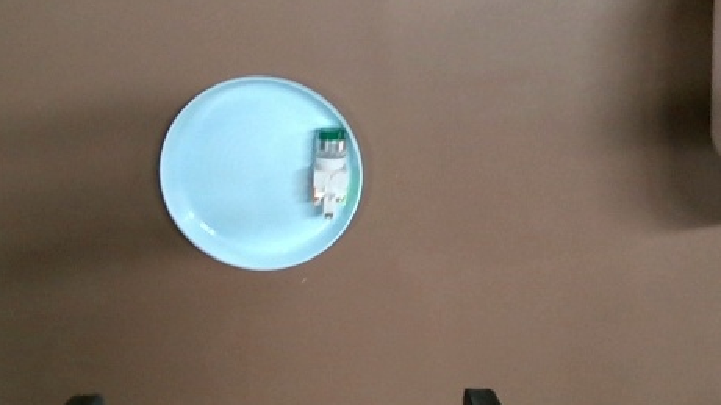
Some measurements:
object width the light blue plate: 18.6 centimetres
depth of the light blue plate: 55.9 centimetres
